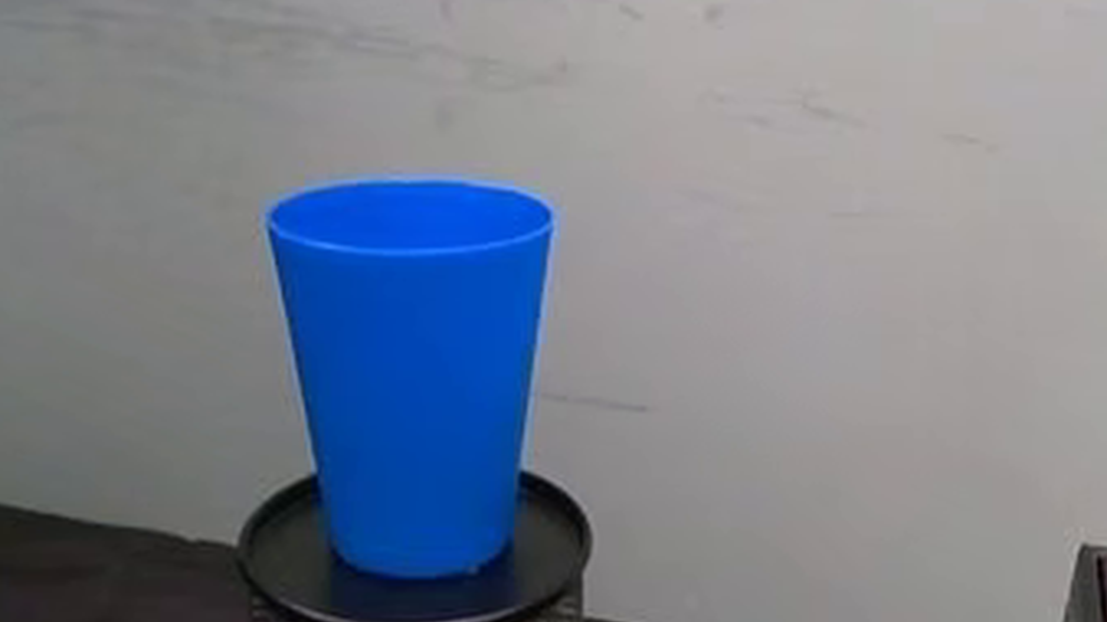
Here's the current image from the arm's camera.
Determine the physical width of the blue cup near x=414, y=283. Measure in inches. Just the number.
2.0

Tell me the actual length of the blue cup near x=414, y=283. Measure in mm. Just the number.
96

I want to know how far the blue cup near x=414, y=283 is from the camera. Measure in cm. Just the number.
26.1

